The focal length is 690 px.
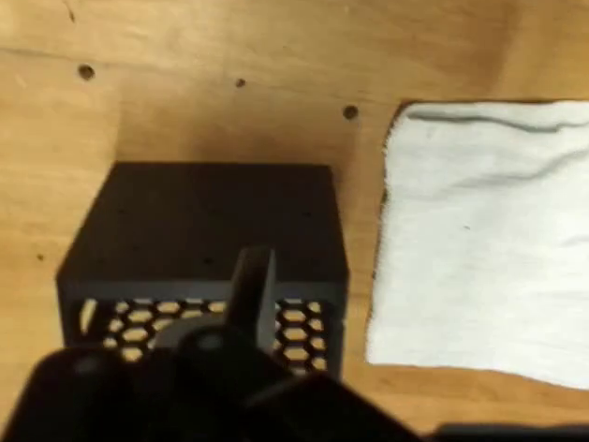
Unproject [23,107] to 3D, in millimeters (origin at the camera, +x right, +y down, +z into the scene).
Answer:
(-161, -69, 417)

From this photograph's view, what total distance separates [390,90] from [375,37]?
0.113 feet

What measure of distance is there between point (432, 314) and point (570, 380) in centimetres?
13.0

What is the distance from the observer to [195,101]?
1.369 feet

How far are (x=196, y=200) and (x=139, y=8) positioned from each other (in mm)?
114

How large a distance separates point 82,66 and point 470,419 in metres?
0.39

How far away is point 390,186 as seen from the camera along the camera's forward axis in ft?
1.45

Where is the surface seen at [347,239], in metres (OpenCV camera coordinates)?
(0.037, 0.012, 0.470)

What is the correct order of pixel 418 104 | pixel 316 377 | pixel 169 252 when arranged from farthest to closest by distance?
pixel 418 104 → pixel 169 252 → pixel 316 377

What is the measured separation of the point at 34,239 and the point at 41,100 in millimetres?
97

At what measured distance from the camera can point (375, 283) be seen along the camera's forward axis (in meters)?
0.48

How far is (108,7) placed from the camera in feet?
1.27

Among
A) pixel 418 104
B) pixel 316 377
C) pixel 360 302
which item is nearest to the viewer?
pixel 316 377

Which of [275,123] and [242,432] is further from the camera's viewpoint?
[275,123]

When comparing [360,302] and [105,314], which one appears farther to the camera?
[360,302]

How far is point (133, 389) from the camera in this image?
11.3cm

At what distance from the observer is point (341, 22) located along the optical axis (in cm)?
39.6

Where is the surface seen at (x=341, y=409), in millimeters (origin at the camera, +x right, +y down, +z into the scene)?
(6, 25, 92)

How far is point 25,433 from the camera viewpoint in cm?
9.6

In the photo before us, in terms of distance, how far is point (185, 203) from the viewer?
388 millimetres

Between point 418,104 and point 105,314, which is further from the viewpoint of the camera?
point 418,104

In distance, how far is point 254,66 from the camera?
408 millimetres
